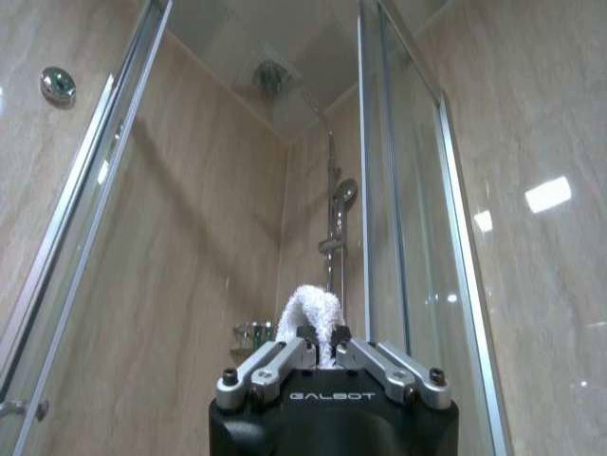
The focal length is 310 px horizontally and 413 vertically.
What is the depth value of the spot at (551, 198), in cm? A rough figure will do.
The depth is 80 centimeters.
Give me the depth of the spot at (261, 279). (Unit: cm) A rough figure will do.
It's roughly 146 centimeters from the lens.
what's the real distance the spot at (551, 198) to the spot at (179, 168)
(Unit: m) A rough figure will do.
I get 1.28 meters.
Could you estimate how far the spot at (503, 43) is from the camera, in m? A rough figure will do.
1.03 meters from the camera.
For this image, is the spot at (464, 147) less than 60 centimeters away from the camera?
No
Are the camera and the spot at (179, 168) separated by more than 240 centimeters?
No
